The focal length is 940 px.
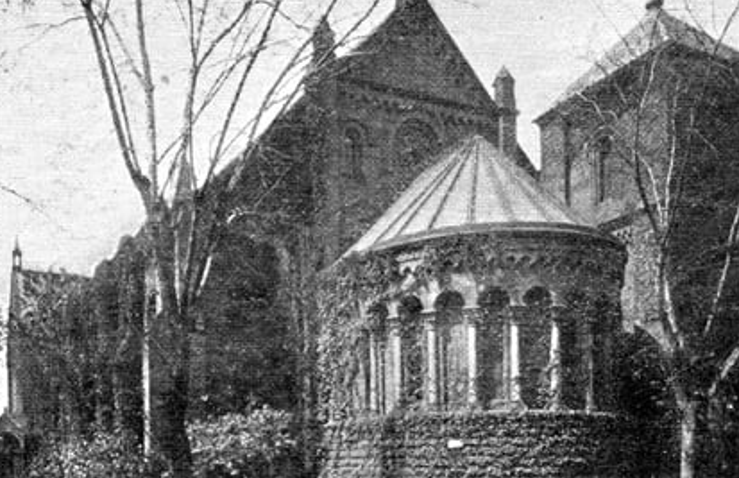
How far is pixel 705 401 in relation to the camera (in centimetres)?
1825

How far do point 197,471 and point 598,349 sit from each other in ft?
33.4

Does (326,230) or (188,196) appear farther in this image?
(326,230)

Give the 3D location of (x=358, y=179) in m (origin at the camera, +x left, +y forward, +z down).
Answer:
(0.33, 28.21, -1.77)

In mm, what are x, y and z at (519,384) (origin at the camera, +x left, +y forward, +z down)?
(-3402, 21351, 3290)

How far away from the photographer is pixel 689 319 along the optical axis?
2598cm

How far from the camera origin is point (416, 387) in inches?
878

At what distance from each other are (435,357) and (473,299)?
160cm

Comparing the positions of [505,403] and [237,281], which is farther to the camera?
[237,281]

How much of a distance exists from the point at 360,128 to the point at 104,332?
41.5 feet

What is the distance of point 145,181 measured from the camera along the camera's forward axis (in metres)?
12.7

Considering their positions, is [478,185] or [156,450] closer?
[156,450]

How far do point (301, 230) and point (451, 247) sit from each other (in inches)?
284

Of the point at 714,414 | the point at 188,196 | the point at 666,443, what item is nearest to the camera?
the point at 188,196

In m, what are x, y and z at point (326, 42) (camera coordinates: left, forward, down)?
(0.78, 17.02, -3.55)

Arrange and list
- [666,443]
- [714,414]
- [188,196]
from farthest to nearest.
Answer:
[666,443], [714,414], [188,196]

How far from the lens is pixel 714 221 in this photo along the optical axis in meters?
27.2

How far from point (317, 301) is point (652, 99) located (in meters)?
10.8

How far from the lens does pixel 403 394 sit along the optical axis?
22275 mm

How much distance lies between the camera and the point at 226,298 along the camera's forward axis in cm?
2736

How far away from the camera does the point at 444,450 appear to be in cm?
2113

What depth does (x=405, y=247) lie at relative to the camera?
74.1 feet

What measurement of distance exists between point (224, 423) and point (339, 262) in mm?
6074
